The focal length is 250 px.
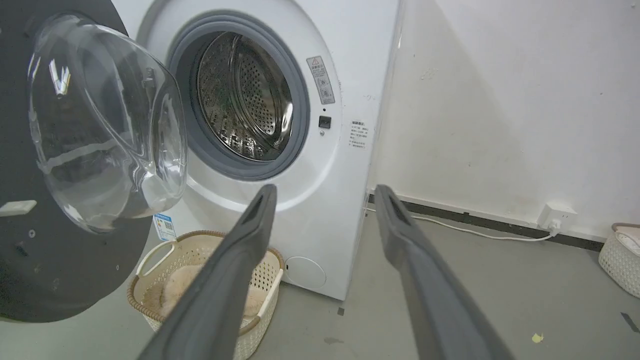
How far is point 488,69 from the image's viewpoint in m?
0.770

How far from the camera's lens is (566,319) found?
64.1 centimetres

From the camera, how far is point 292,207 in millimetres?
547

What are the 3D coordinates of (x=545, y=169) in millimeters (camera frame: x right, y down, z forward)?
(804, -22, 842)

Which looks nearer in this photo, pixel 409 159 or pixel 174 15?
pixel 174 15

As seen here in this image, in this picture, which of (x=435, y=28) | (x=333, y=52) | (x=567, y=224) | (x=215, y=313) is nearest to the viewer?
(x=215, y=313)

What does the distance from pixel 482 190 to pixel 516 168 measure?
0.451 ft

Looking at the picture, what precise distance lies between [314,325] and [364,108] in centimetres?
53.2

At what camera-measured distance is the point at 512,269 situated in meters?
0.805

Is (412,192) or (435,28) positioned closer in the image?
(435,28)

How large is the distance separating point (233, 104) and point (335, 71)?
1.488 ft

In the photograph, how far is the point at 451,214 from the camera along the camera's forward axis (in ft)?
3.331

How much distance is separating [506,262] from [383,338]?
0.560 metres

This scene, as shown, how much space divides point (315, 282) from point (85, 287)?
0.471 m

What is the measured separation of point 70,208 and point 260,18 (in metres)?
0.387

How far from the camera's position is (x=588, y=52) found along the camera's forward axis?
672 mm

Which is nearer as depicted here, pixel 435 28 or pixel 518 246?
pixel 435 28

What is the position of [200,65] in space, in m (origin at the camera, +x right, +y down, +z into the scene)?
(-0.274, -0.258, 0.570)

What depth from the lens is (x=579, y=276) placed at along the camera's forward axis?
78.0 cm

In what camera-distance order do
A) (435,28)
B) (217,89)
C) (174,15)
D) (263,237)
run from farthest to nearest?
(435,28) > (217,89) > (174,15) > (263,237)

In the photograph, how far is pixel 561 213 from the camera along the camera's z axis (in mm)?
856

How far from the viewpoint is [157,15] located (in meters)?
0.478

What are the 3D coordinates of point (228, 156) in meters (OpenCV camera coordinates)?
(-0.229, -0.050, 0.626)
